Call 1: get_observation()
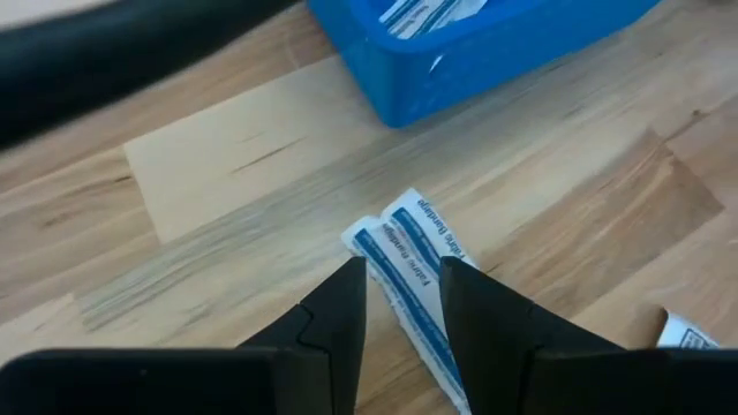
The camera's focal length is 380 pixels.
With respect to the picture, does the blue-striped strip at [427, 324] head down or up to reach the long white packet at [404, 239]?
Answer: up
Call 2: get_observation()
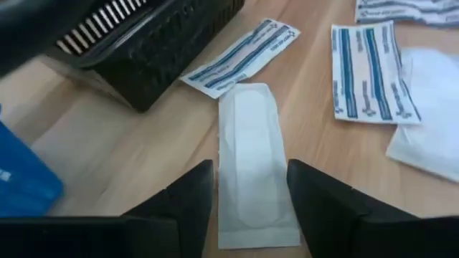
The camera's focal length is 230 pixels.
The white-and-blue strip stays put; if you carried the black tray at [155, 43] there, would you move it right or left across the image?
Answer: right
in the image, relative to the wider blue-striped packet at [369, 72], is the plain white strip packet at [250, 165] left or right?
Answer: left
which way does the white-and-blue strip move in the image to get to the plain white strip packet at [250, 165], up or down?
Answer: down
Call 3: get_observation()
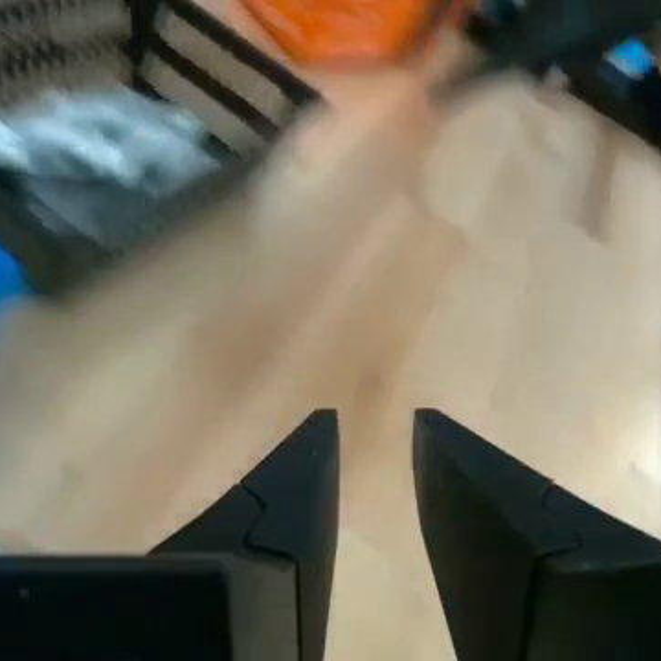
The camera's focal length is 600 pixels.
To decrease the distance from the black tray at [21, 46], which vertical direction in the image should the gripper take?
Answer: up
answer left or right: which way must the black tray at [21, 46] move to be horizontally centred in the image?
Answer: right
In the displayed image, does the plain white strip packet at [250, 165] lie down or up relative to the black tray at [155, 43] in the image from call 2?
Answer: down
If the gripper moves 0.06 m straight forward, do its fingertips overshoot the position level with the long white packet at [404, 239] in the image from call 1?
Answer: yes
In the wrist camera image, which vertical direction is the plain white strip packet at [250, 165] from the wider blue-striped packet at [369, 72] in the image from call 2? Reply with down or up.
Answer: down
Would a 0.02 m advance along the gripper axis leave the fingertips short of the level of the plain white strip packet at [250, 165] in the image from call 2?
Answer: no
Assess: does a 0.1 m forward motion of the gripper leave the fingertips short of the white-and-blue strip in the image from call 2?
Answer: no
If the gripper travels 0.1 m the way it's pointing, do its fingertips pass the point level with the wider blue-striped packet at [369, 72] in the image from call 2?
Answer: yes
